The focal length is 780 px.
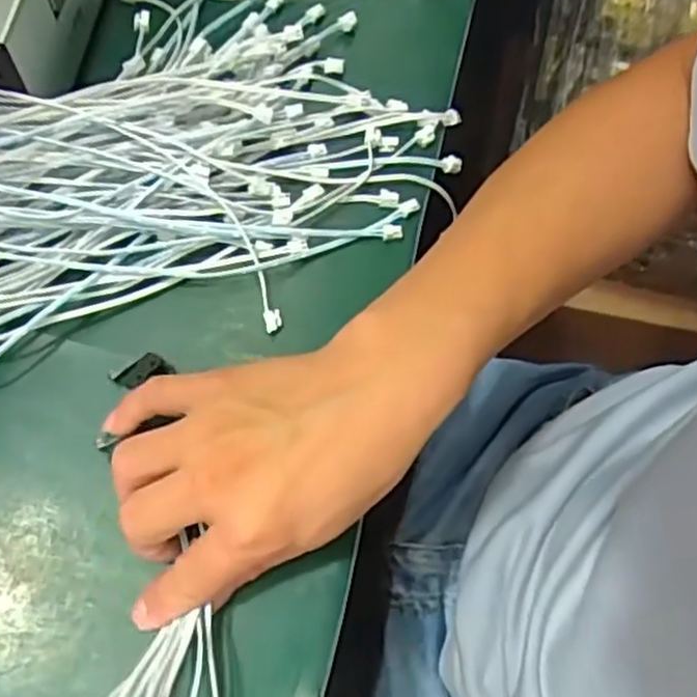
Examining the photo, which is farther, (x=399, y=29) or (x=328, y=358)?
(x=399, y=29)

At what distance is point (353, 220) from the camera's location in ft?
1.290

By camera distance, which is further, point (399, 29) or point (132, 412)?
point (399, 29)

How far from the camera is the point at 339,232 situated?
1.269 ft

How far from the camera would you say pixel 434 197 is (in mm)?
412

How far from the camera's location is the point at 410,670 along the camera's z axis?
0.489 m

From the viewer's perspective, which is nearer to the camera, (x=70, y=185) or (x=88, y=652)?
(x=88, y=652)

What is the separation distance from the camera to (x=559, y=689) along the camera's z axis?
1.306ft

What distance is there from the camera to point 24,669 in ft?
1.039

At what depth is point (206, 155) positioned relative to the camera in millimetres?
378

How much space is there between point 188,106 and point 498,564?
0.291m

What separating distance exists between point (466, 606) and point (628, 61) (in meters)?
0.540

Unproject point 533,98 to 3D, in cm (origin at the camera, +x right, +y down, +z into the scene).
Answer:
(19.4, -26.8, 85.2)

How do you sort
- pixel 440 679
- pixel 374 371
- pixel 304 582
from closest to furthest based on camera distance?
pixel 374 371 < pixel 304 582 < pixel 440 679

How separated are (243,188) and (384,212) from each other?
73 mm

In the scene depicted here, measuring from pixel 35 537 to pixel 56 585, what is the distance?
2.3cm

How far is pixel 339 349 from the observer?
314 mm

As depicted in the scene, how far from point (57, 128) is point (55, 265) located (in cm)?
6.7

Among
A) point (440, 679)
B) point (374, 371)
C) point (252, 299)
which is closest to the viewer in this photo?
point (374, 371)

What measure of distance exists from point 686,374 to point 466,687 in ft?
0.673

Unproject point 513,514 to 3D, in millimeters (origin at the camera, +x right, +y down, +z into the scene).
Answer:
(88, 90, 436)

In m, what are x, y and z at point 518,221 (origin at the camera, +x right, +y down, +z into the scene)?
(0.071, -0.054, 0.340)

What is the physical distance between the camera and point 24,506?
338 mm
